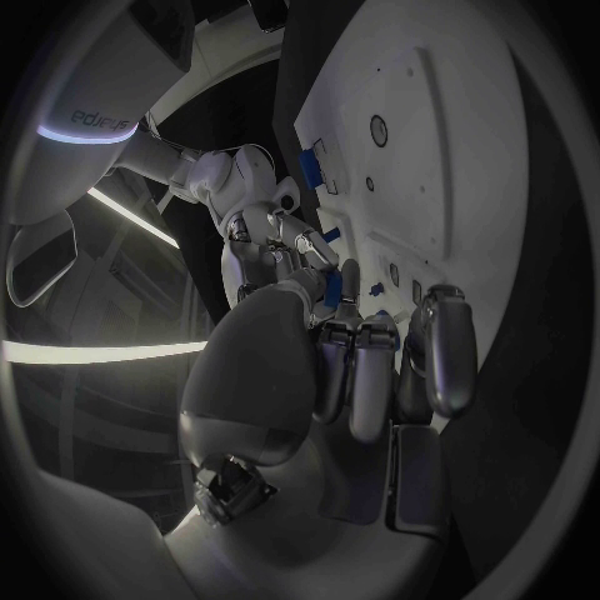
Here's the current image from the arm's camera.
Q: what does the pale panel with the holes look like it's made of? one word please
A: plastic
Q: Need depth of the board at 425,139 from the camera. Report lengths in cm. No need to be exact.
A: roughly 7 centimetres
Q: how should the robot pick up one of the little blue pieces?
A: pinch it gently with the fingertips
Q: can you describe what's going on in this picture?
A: a robot hand with dark, rounded fingers reaches toward a pale panel that has holes and a few blue pieces on it. another robot arm and hand are working near the same panel. the room around them is dark, with bright strips of light on the left.
